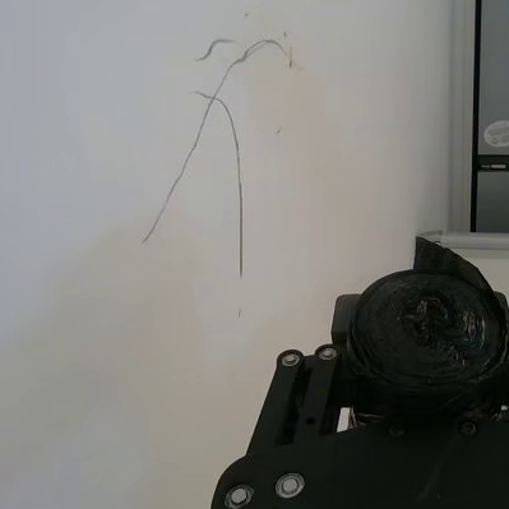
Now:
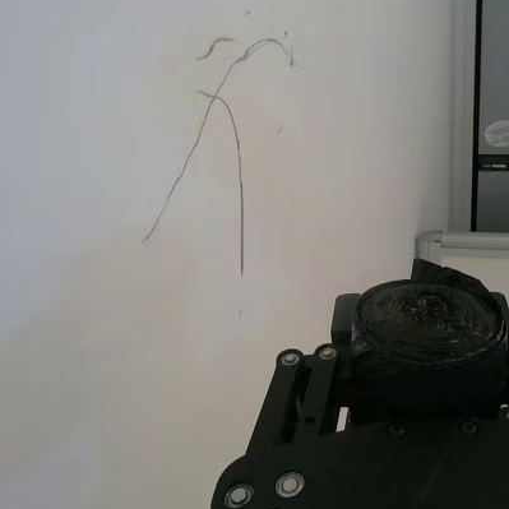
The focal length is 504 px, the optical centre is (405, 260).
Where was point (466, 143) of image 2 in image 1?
[465, 144]
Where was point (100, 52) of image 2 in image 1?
[99, 54]
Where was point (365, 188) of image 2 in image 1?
[364, 188]
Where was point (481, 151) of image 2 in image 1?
[481, 151]
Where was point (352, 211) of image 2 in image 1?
[352, 211]
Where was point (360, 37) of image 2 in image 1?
[359, 38]
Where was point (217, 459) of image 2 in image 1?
[216, 459]
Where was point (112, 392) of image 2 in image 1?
[112, 392]
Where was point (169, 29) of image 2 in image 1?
[167, 31]
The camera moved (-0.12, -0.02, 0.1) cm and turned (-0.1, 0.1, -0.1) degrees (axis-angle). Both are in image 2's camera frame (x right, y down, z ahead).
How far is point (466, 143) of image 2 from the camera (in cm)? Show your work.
In image 1: (465, 144)
Lens distortion: small
Corrected for the turn = (465, 144) rotated by (0.1, -0.1, 0.1) degrees = (464, 143)
Shift in x = 464 − 466 = -2 px, too small to triangulate
Depth ≈ 108.8 cm
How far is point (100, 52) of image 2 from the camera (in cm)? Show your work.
In image 1: (99, 54)
Lens distortion: too large to triangulate
Depth ≈ 20.6 cm
